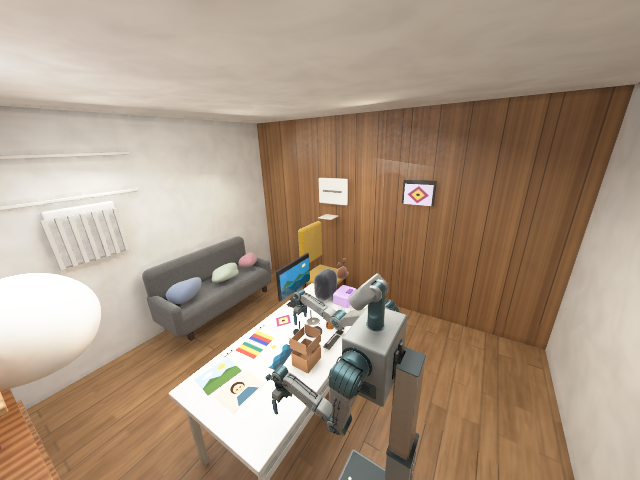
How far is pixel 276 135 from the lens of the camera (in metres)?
4.069

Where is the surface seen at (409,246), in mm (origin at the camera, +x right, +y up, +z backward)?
(1196, -87, -3440)

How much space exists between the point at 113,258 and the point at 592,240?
4.720 metres

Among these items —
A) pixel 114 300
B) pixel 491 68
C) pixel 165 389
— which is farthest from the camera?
pixel 114 300

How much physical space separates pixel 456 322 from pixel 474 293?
50.2 centimetres

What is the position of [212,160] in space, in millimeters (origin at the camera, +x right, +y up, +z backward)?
(-1527, 1129, -3658)

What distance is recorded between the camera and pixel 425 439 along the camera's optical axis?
82.49 inches

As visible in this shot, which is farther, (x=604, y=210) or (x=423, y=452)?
(x=604, y=210)

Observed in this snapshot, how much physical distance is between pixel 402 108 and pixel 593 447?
3.258m

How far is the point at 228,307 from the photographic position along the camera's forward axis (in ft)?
10.842

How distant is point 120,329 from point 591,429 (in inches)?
171.77

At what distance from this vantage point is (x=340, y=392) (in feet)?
3.020

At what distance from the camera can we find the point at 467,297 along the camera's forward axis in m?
3.233

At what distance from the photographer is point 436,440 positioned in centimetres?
208.6

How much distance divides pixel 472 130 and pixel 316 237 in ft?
7.227

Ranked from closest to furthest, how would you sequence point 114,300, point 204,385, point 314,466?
point 204,385 → point 314,466 → point 114,300

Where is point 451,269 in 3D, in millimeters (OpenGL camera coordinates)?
(1652, -371, -3235)

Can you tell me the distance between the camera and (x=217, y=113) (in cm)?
289.2

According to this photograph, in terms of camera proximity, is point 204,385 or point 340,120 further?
point 340,120

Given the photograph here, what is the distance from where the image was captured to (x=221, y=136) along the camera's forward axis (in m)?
3.716

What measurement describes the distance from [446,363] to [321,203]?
2630mm

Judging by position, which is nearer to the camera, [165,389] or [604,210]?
[604,210]

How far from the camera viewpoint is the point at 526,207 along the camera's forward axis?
8.662ft
